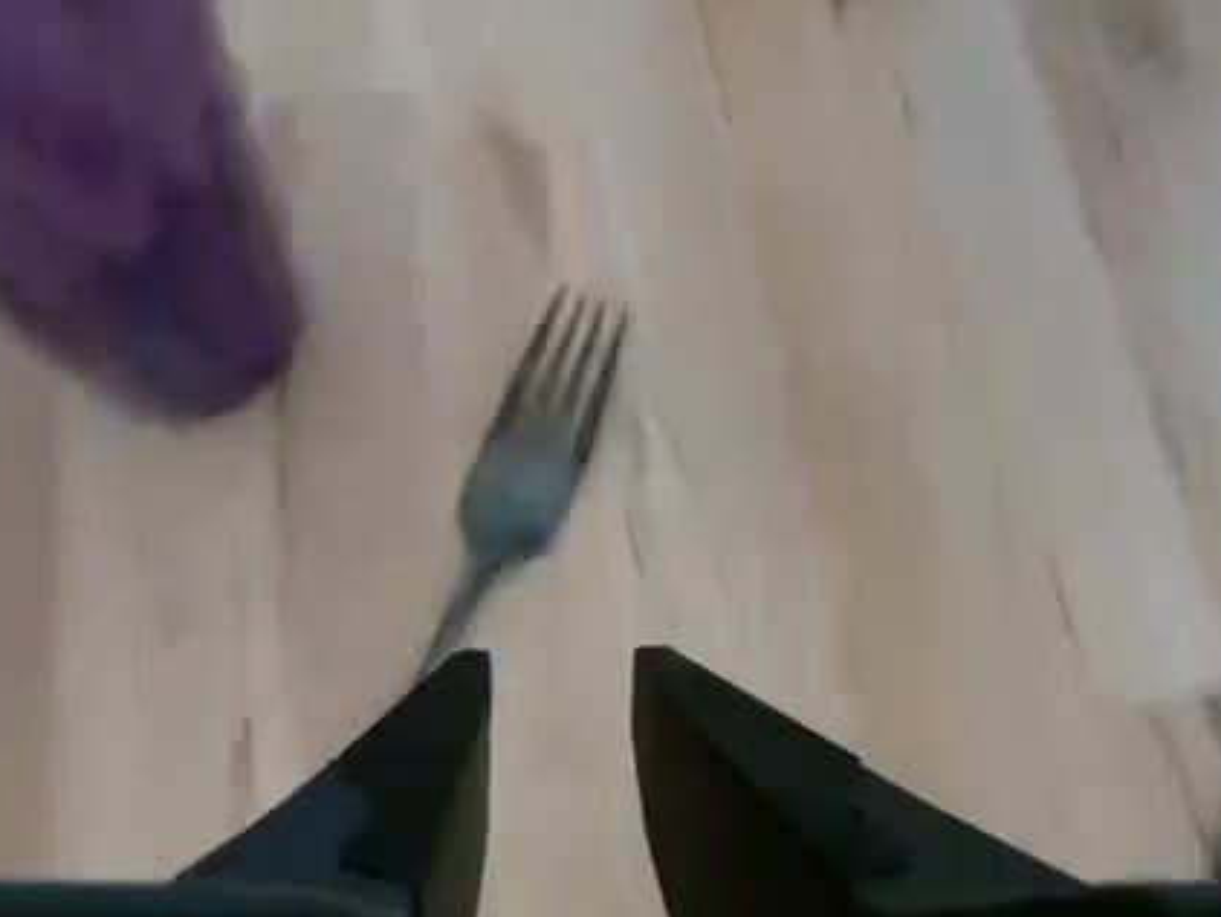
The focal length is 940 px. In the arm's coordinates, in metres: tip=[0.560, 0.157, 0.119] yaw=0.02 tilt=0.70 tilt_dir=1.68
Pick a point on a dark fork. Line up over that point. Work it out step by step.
Dark fork: pixel (545, 429)
Going straight down, the gripper lands at: (570, 776)
Error right in the image ≈ -0.003 m
Error up in the image ≈ 0.082 m
Image right, in the arm's axes = (cos(yaw), sin(yaw)) = (cos(0.02), sin(0.02)) = (1.000, 0.020)
Image up, in the arm's axes = (-sin(yaw), cos(yaw)) = (-0.020, 1.000)
Move = error right · image right + error up · image up = -0.003 · (1.000, 0.020) + 0.082 · (-0.020, 1.000) = (-0.005, 0.082) m
New position = tip + move = (0.560, 0.157) + (-0.005, 0.082) = (0.555, 0.239) m
Length of the move = √((-0.005)² + 0.082²) = 0.082 m
Lined up to begin with (within 0.02 m)? 0.082 ≥ 0.02, so no
